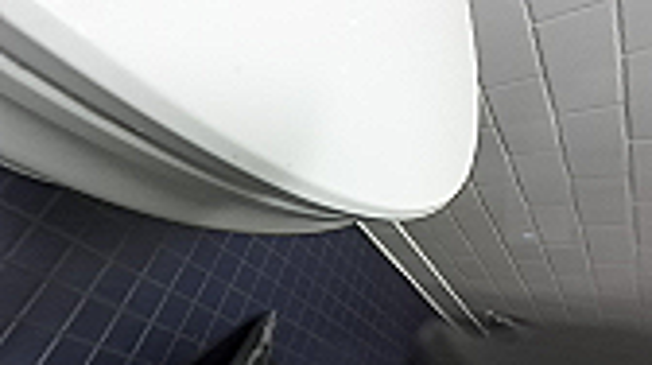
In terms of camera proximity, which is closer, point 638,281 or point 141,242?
point 141,242

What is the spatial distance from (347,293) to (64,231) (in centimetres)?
66.3

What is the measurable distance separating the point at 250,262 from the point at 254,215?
53.7 cm

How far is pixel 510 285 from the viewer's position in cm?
102.3

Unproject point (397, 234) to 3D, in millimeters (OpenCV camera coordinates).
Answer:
(219, 121, 997)

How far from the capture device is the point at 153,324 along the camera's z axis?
0.540 m

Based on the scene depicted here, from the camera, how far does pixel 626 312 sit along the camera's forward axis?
90.5 cm

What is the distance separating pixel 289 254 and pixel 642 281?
812 millimetres

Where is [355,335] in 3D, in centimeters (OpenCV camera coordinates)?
(9.1, 38.9, 94.1)

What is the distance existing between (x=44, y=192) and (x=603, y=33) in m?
0.744

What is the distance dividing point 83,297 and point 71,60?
498mm

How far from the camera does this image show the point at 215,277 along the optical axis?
632 mm

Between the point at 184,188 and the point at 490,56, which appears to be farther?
the point at 490,56

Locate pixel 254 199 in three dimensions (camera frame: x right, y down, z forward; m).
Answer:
(-0.030, 0.003, 0.155)

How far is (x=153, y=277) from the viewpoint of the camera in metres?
0.547

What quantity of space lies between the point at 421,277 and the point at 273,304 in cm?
63.2

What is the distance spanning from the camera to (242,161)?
0.417 ft

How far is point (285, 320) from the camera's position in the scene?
75.1 cm

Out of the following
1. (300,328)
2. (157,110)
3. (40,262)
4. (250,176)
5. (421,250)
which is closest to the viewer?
(157,110)

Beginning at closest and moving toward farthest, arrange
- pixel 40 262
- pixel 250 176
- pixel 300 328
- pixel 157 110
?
pixel 157 110
pixel 250 176
pixel 40 262
pixel 300 328

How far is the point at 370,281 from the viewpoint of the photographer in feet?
3.365

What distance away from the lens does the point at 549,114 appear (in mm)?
544

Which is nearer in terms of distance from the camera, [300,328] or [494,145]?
[494,145]
